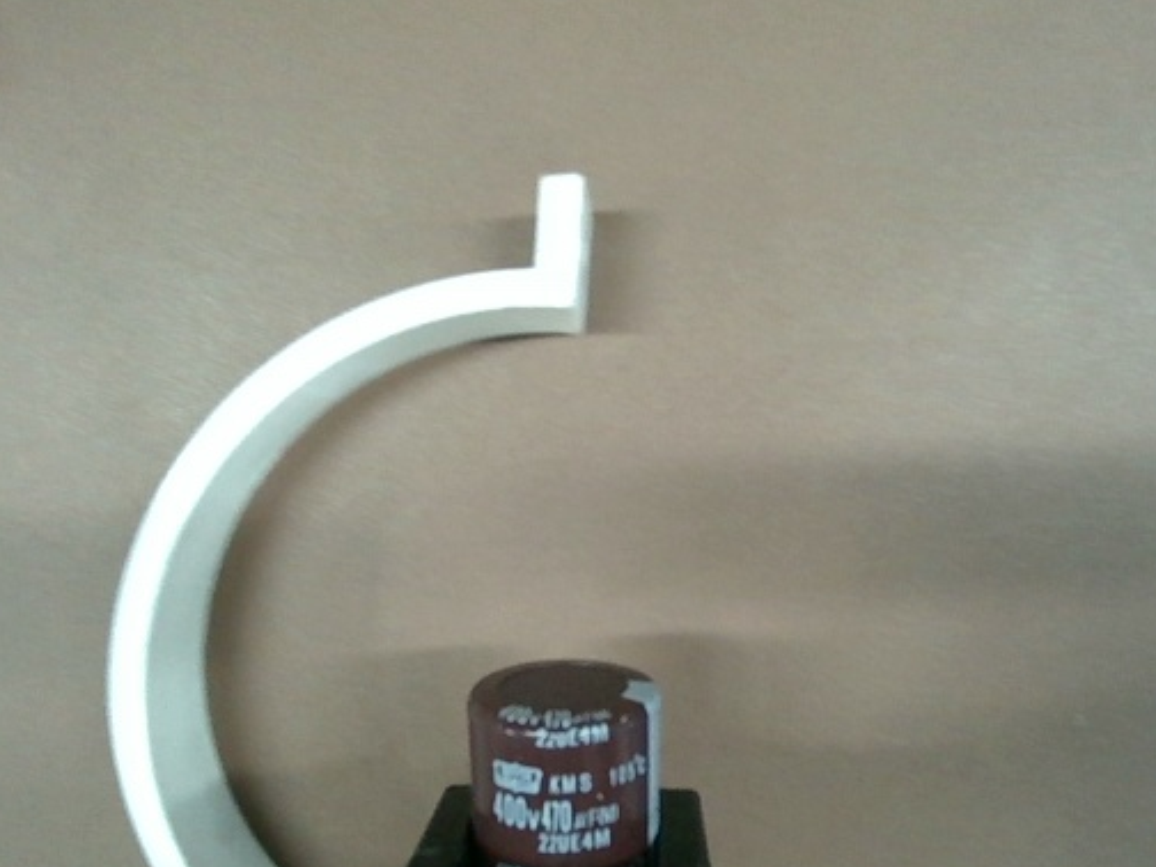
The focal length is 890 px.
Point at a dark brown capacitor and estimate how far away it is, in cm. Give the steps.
Position in the image: (558, 778)
Endpoints: (473, 833), (657, 833)
Size in the image = 657 - 473 = 184 px
Real size: about 2.8 cm
Distance = focal length * real size / size in the image = 890 * 2.8 / 184 = 13.5 cm
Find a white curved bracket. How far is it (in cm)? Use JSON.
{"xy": [182, 540], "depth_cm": 16.9}
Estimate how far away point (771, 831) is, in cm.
19.9
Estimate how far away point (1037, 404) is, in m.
0.19
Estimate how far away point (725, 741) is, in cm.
19.6
